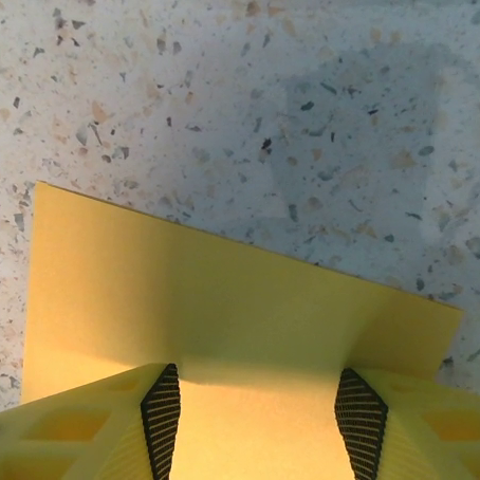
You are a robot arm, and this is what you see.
Q1. Is the gripper lined up with the yellow slab near [133, 289] to within 0.02 m?
A1. Nope.

Q2. how far do the fingers have to go forward to get to the yellow slab near [133, 289]
[metres]
A2. 0.013 m.

